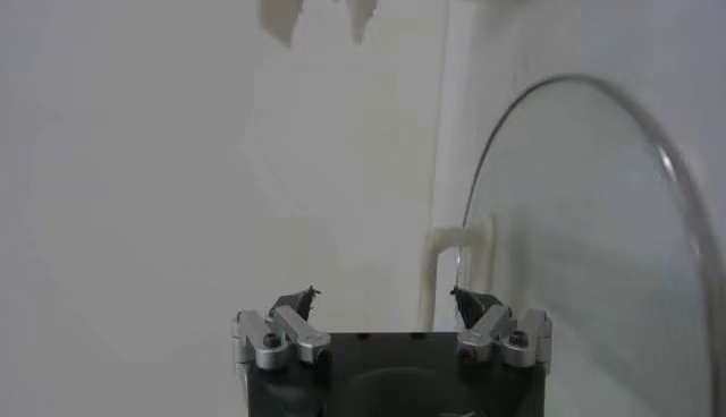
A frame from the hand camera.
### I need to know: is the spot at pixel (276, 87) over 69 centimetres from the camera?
No

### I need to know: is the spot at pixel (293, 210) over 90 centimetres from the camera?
No

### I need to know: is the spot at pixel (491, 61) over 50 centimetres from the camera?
No

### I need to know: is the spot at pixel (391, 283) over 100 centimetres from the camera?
No

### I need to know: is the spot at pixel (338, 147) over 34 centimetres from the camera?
Yes

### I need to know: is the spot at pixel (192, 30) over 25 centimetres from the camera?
Yes

